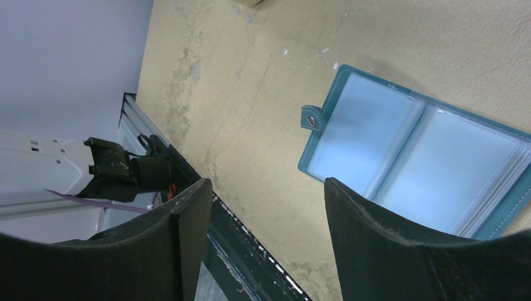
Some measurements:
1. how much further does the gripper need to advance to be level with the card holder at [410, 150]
5.4 cm.
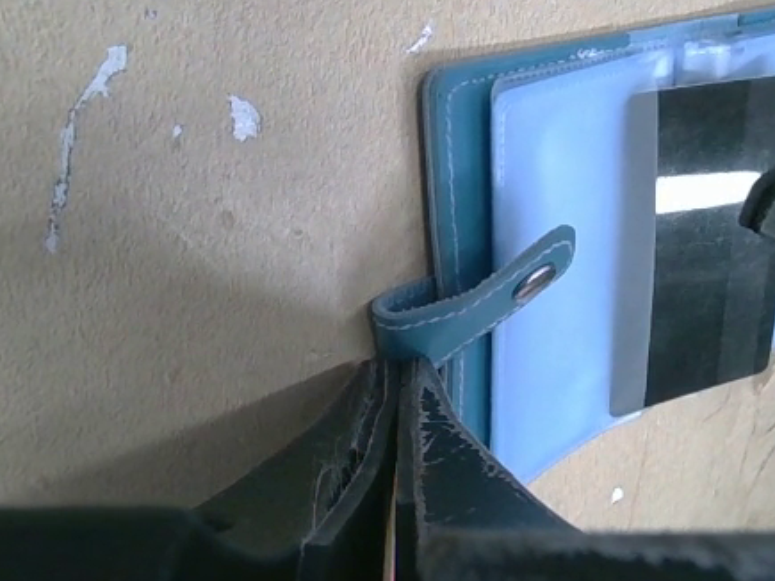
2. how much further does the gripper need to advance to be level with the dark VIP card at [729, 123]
6.8 cm.
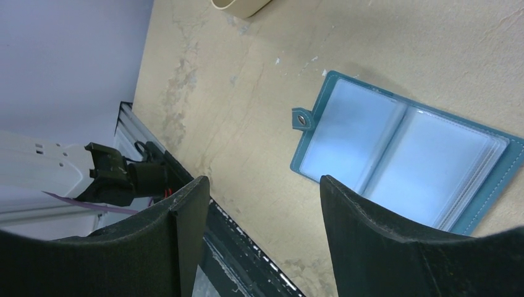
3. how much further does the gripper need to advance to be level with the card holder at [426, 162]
4.3 cm.
